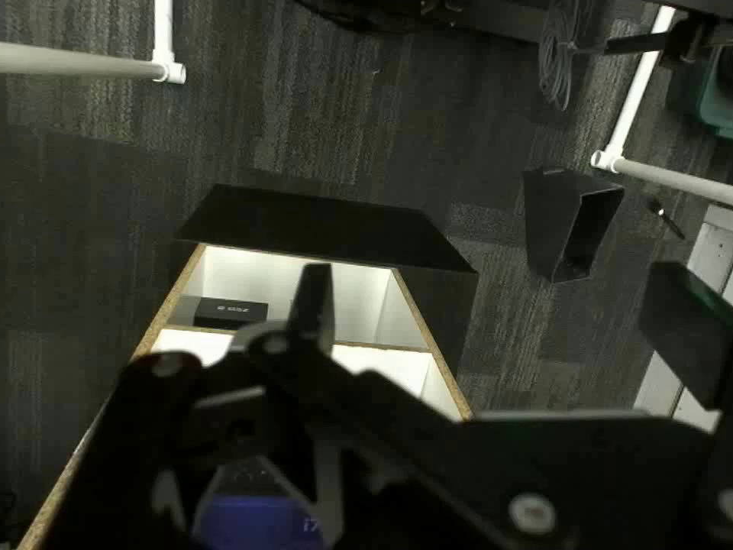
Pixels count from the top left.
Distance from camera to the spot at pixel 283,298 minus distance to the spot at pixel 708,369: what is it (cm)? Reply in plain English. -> The camera's distance to the spot at pixel 283,298 is greater than its distance to the spot at pixel 708,369 by 82.3 centimetres.
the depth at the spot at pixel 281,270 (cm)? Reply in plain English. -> The distance from the camera to the spot at pixel 281,270 is 93.7 centimetres.
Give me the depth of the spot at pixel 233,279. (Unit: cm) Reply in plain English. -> The distance between the lens and the spot at pixel 233,279 is 93.4 centimetres.
